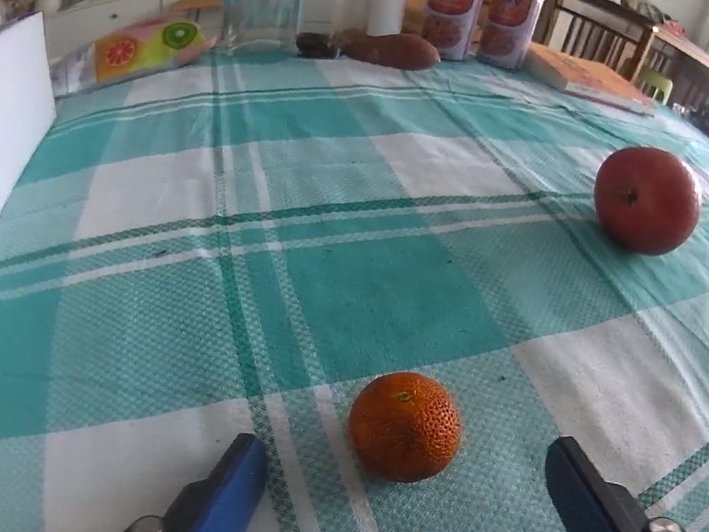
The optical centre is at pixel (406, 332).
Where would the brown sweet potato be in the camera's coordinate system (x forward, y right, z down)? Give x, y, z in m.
0.353, 0.000, -0.271
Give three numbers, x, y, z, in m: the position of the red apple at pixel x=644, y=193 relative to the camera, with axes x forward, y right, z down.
0.203, 0.135, -0.075
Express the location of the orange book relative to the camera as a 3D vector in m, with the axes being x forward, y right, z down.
0.458, 0.222, -0.334
